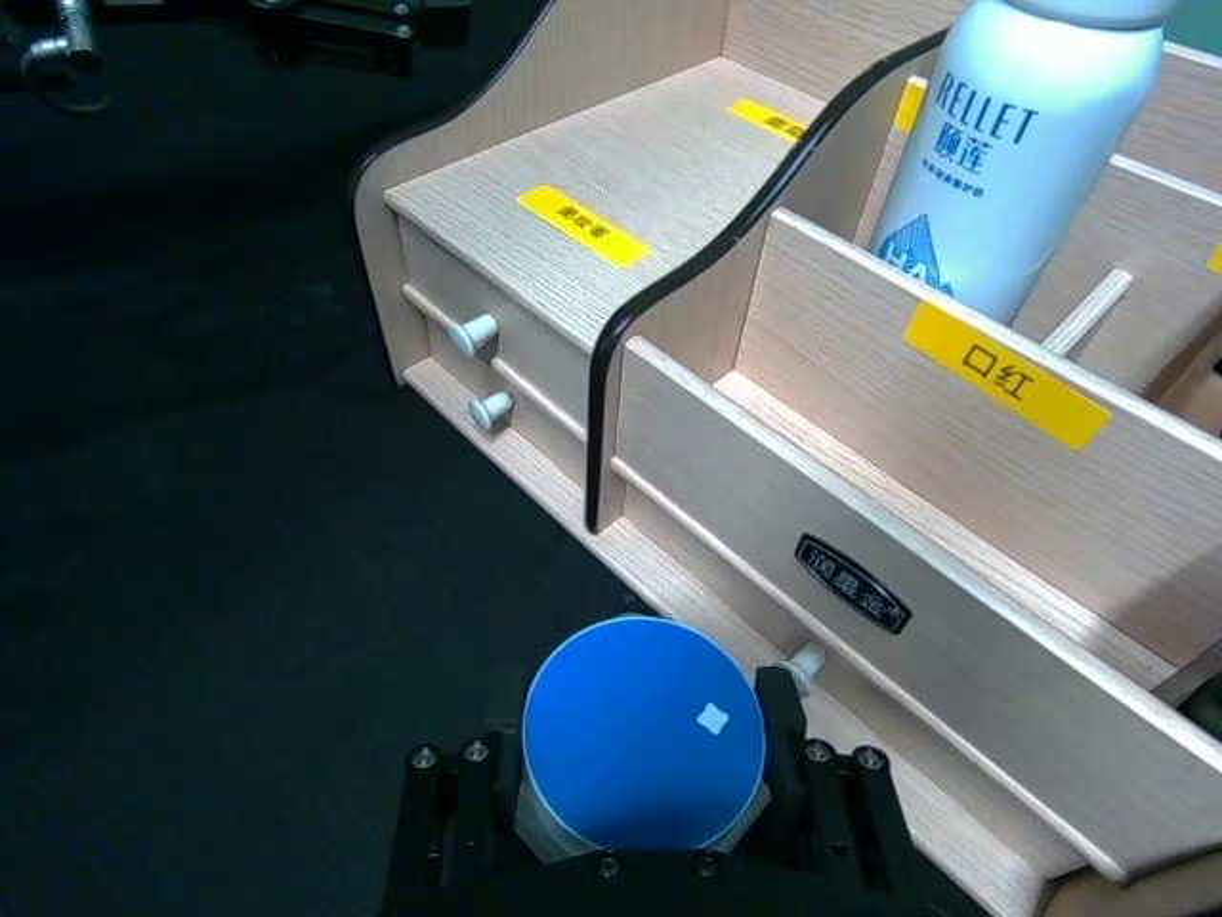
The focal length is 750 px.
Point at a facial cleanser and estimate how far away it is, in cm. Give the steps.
Position in the image: (1022, 155)
Endpoints: (930, 80), (1102, 171)
Span in pixels = sqrt((1102 - 930)^2 + (171 - 80)^2) = 195 px
True span ≈ 4.3 cm
Distance from the camera = focal length * true span / span in pixels = 750 * 4.3 / 195 = 16.5 cm
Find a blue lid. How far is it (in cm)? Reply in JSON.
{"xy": [640, 730], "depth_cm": 16.3}
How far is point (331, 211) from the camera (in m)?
0.379
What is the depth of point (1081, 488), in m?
0.180
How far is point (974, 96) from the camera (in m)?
0.160
